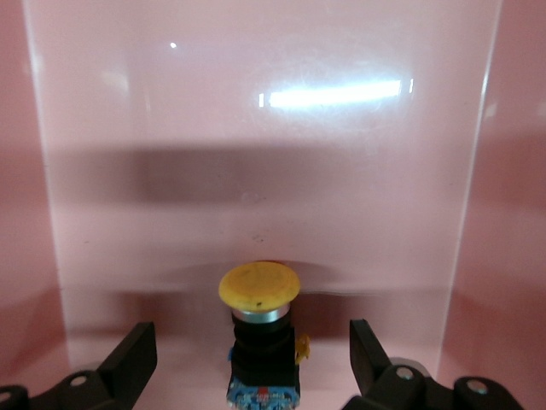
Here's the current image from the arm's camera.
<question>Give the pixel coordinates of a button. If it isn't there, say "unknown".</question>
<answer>column 260, row 333</answer>
